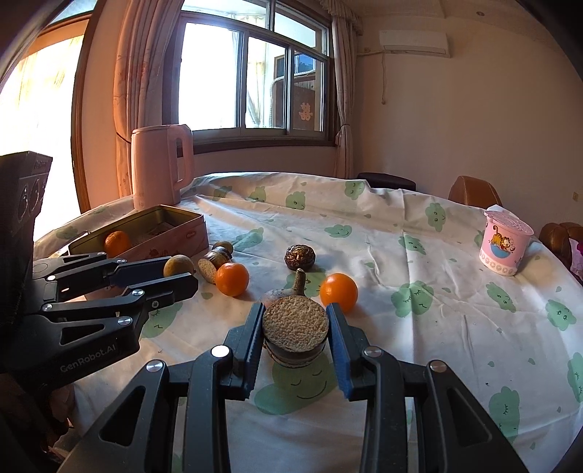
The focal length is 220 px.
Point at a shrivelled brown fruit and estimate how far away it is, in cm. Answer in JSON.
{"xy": [300, 257], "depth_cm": 25.6}
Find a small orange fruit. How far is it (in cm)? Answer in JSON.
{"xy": [231, 279], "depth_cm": 20.6}
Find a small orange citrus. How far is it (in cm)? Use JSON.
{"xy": [118, 242], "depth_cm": 26.0}
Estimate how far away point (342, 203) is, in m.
0.427
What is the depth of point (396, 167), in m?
2.195
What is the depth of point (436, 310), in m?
0.192
